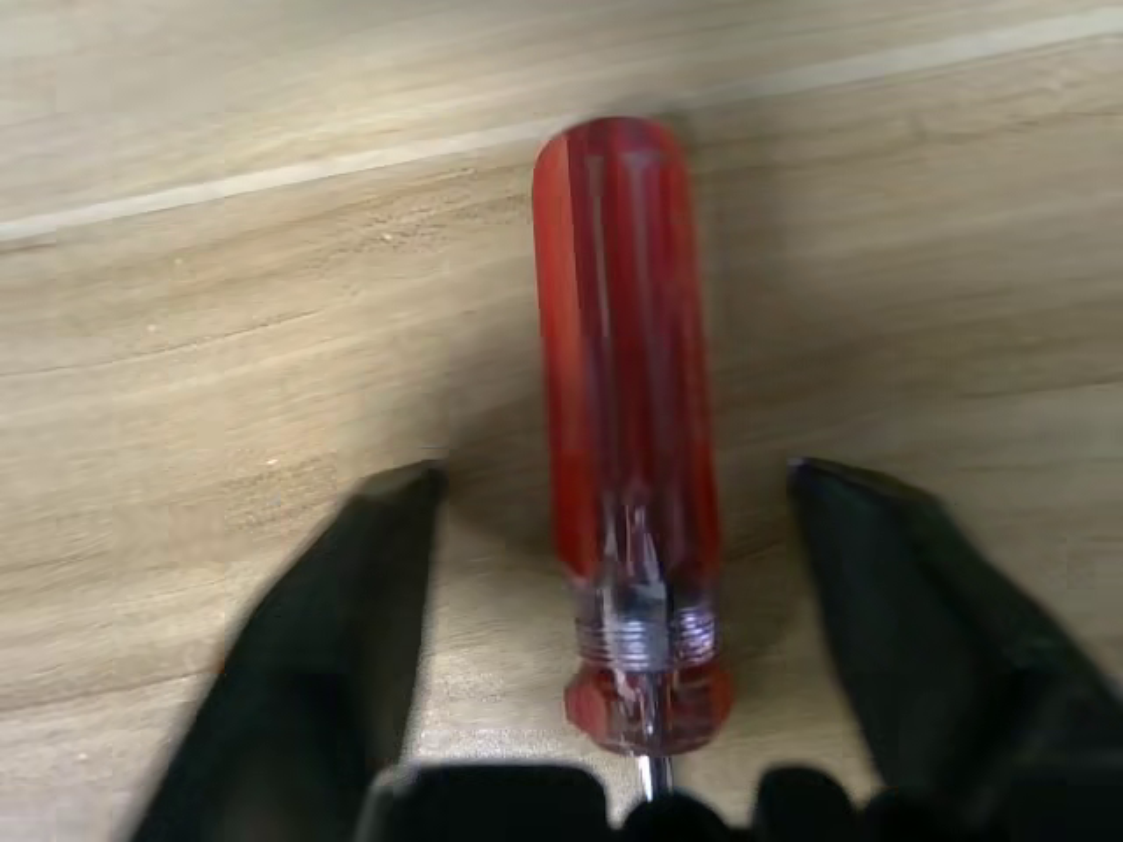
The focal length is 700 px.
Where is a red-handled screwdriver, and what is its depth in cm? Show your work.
Position in the image: (629, 402)
Edges: (551, 463), (711, 451)
Size in the image = √((711 - 551)² + (463 - 451)²) = 160 px
Physical size ≈ 2.2 cm
Depth = focal length × physical size / size in the image = 700 × 2.2 / 160 = 9.6 cm
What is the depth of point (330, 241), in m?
0.116
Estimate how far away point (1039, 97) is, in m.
0.108
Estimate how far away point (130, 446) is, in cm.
11.7
